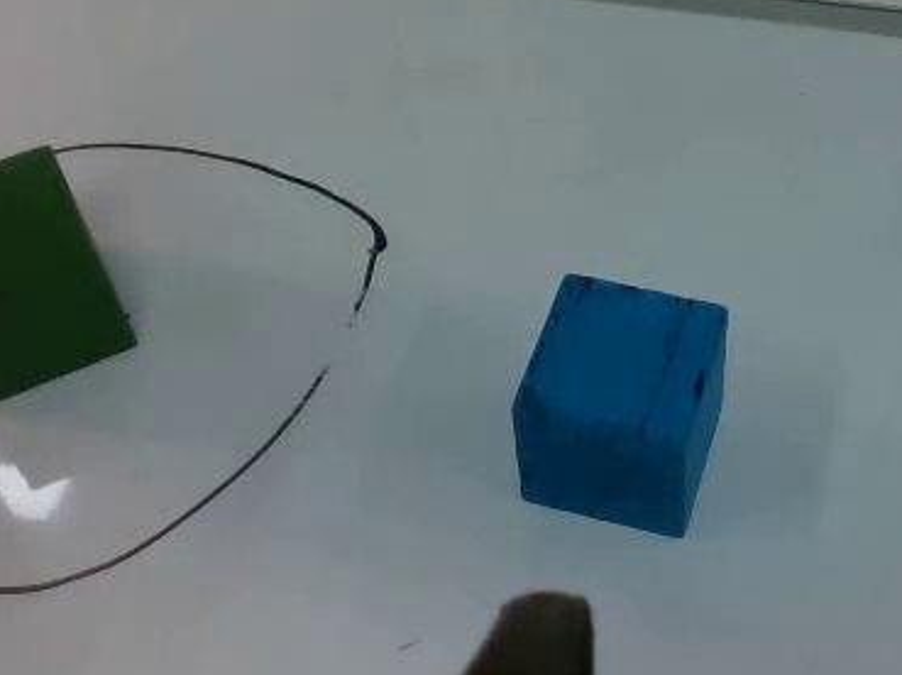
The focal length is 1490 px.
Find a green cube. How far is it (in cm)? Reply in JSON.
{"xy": [13, 289], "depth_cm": 41.9}
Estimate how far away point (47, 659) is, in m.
0.402
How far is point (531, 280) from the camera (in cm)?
48.5
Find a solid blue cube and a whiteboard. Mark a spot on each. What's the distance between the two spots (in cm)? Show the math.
Solid blue cube: pixel (617, 412), depth ≈ 39.1 cm
Whiteboard: pixel (795, 165), depth ≈ 51.7 cm
Difference in the image plane ≈ 9.6 cm
Depth difference = 51.7 − 39.1 = 12.6 cm
Distance = √(difference in the image plane² + depth difference²) = √(9.6² + 12.6²) = 15.8 cm
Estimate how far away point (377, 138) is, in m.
0.528
